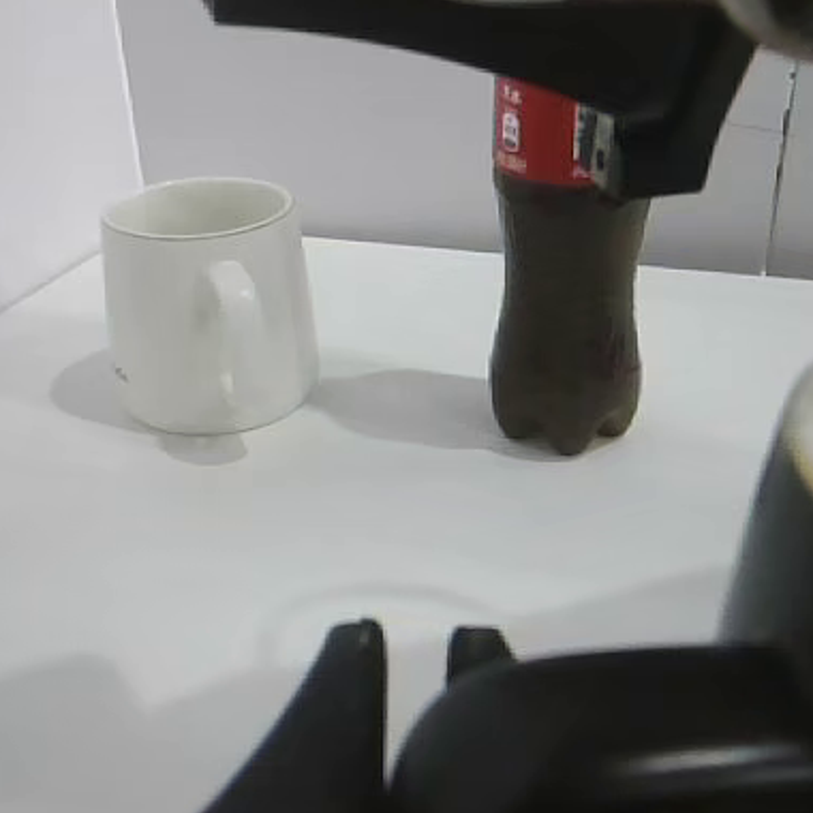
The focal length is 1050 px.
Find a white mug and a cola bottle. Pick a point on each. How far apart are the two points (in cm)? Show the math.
White mug: at (206, 277), depth ~ 41.0 cm
Cola bottle: at (568, 358), depth ~ 40.5 cm
Difference across the image ~ 14.4 cm
Depth difference = 41.0 - 40.5 = 0.5 cm
Straight-line distance = sqrt(difference across the image**2 + depth difference**2) = sqrt(14.4**2 + 0.5**2) = 14.4 cm
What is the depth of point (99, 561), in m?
0.371
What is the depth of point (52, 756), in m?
0.293
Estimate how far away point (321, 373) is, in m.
0.497
